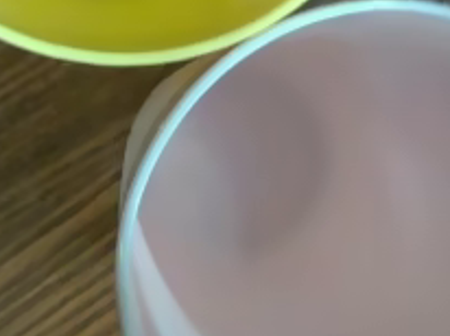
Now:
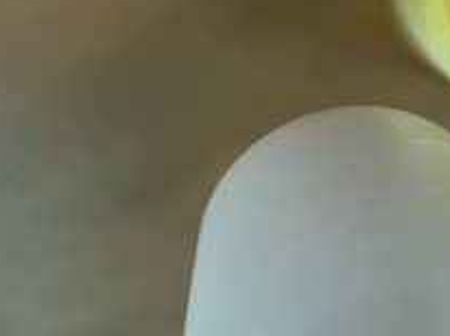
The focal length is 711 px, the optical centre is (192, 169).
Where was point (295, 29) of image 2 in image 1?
out of view
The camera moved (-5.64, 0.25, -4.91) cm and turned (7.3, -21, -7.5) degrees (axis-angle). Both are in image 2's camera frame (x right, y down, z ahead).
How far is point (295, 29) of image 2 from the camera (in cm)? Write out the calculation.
Match in image 1: out of view, so can't triangulate
Estimated depth ≈ 22.9 cm
